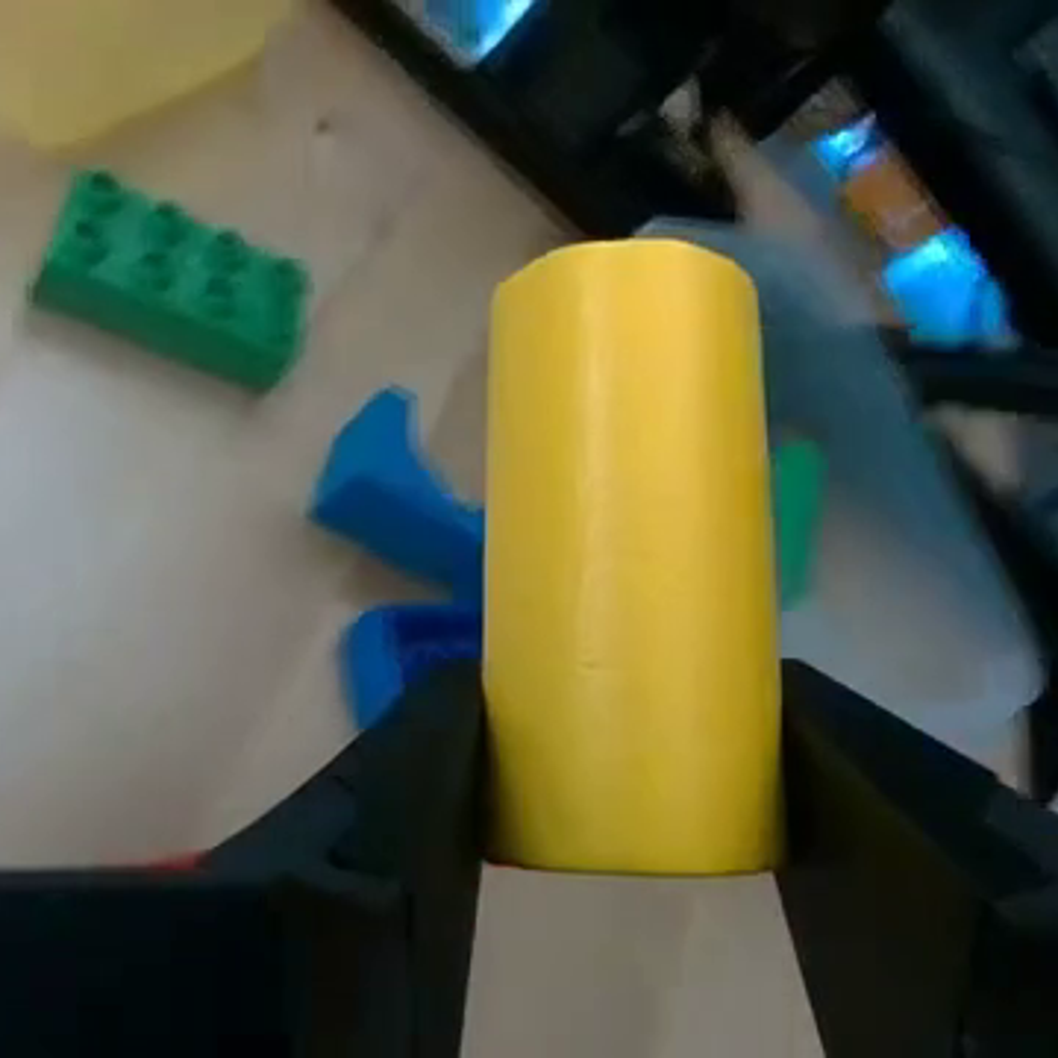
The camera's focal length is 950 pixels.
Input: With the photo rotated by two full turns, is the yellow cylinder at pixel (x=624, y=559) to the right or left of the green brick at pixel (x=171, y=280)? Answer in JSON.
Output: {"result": "right"}
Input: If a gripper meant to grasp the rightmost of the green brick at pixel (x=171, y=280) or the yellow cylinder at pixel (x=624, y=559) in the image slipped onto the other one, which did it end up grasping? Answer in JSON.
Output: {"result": "the green brick"}
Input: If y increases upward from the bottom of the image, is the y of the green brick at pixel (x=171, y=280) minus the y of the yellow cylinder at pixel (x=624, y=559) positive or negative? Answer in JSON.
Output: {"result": "positive"}
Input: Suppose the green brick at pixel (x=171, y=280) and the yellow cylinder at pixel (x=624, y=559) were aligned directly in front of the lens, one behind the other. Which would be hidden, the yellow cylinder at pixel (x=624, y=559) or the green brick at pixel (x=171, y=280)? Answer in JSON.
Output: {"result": "the green brick"}
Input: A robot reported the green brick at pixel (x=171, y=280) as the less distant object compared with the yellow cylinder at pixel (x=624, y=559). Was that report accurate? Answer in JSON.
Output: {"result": "no"}
